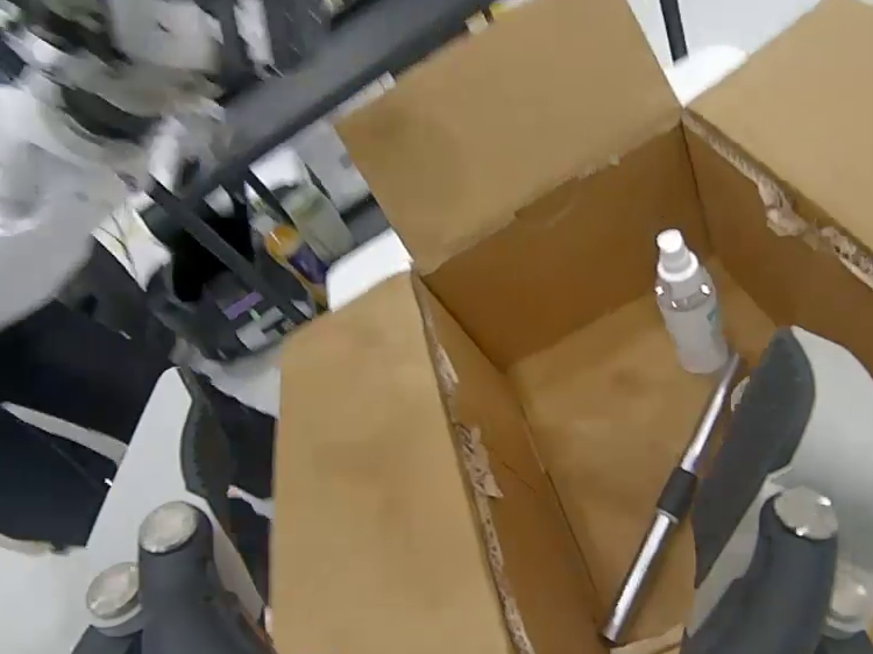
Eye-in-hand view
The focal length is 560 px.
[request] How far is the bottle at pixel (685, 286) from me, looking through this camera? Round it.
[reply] 37 centimeters
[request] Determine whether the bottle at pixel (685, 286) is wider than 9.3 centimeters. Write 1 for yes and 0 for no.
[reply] 0
